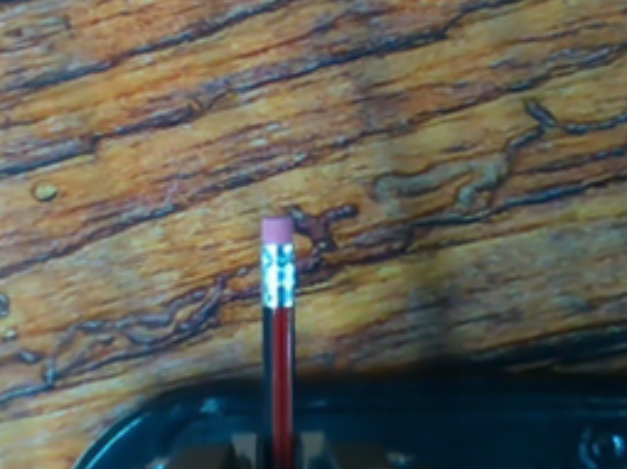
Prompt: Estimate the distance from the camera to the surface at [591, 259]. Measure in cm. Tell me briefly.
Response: Close to 30.8 centimeters.

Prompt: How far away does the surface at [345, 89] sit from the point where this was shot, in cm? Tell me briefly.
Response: It's 29.9 centimeters away.

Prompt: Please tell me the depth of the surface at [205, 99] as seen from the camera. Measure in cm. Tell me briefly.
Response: About 29.7 centimeters.

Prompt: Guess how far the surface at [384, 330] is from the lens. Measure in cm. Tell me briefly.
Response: Its depth is about 30.8 centimeters.

